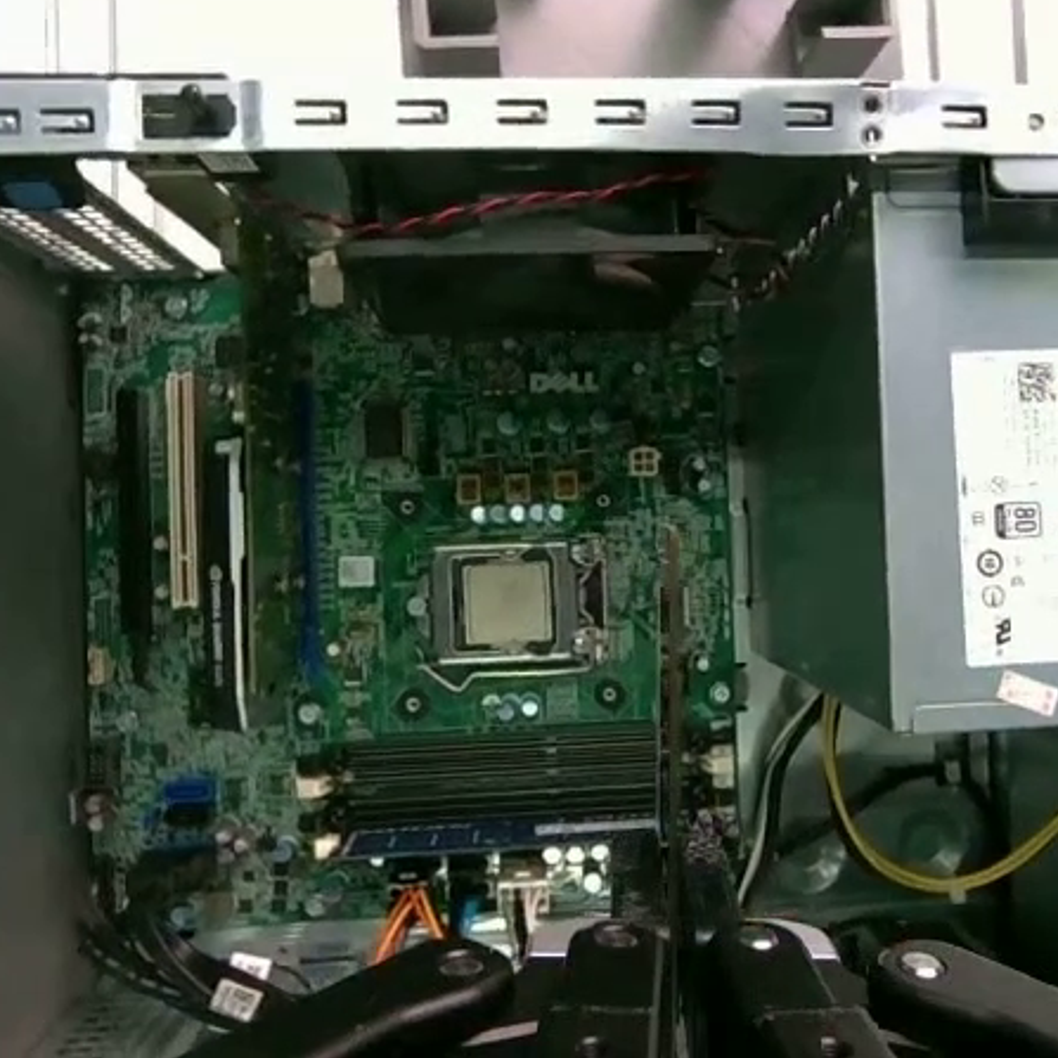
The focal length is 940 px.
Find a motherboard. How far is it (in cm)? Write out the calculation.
Location: (384, 597)
Edge pixels: (89, 578), (731, 581)
Span in the image = √((731 - 89)² + (581 - 578)²) = 642 px
Real span ≈ 24.2 cm
Distance = focal length · real span / span in the image = 940 · 24.2 / 642 = 35.4 cm
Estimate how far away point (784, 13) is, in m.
0.39
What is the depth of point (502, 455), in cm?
36.3
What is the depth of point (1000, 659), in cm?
23.1
